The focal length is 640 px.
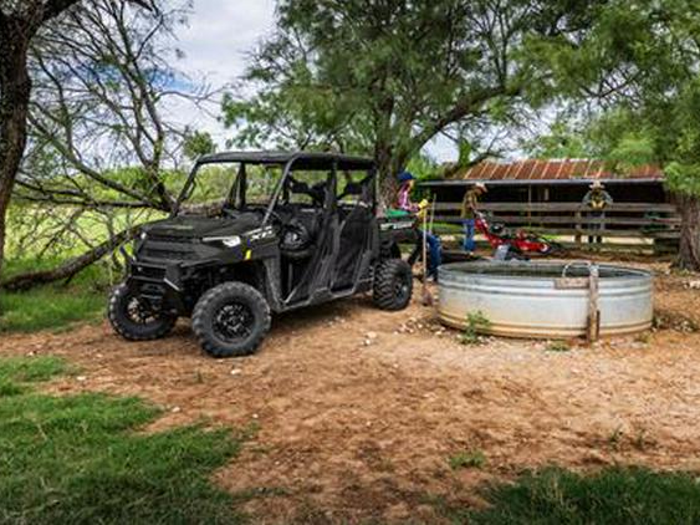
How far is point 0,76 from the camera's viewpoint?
6.85 metres

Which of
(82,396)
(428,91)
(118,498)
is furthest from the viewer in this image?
(428,91)

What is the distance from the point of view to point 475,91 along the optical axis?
12.5m

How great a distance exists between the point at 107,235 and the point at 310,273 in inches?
174

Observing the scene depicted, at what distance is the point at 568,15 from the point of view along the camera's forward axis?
11.1m

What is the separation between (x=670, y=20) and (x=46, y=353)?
6.62 metres

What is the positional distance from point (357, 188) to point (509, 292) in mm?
2120

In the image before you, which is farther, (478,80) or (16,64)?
(478,80)

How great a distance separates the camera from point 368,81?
11.7 m

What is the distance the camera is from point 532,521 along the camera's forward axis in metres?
2.51

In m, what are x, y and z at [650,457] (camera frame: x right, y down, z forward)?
(1.52, 0.98, 3.29)

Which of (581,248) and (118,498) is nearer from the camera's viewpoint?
(118,498)

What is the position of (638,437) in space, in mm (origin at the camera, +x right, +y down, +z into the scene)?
(1571, 952, 3539)

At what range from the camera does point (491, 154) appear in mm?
16519

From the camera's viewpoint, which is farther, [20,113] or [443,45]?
[443,45]

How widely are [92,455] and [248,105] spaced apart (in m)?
9.74

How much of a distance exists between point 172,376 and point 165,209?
18.1ft

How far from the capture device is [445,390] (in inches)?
175

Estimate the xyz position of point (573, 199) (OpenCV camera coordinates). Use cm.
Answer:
(706, -198, 2045)

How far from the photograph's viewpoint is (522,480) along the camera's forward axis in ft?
9.74

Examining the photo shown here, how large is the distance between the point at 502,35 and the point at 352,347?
8.35 m

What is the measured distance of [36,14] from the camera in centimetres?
660

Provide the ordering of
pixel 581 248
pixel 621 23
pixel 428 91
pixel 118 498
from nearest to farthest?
pixel 118 498 → pixel 621 23 → pixel 428 91 → pixel 581 248
